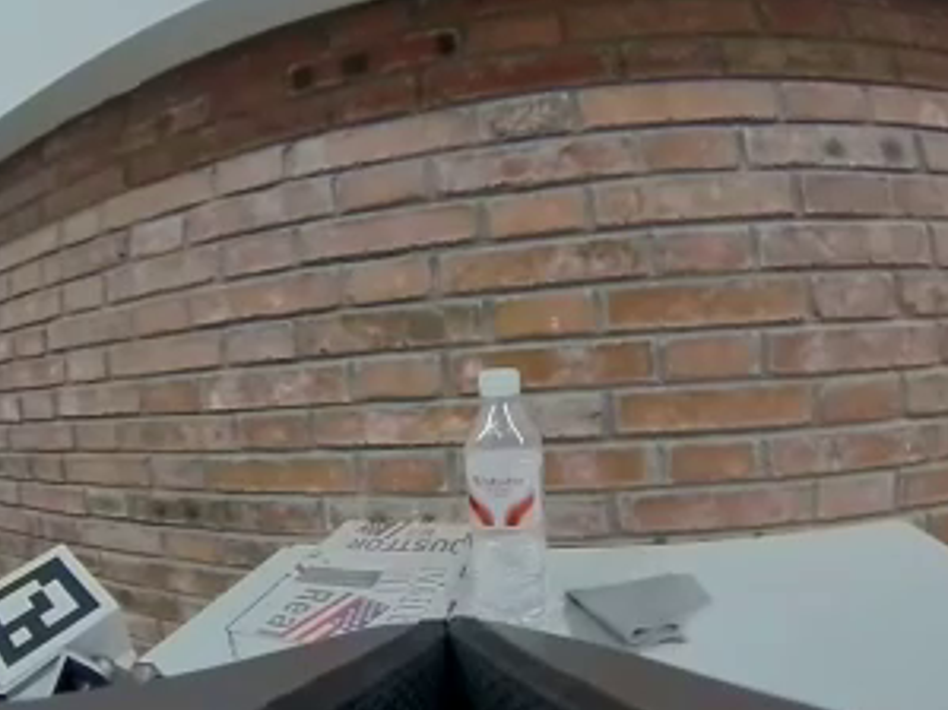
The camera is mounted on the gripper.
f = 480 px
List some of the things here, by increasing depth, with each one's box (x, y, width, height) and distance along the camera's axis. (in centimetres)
1. gray folded cloth: [568, 574, 142, 73], 36.8 cm
2. clear plastic bottle: [466, 368, 79, 256], 37.4 cm

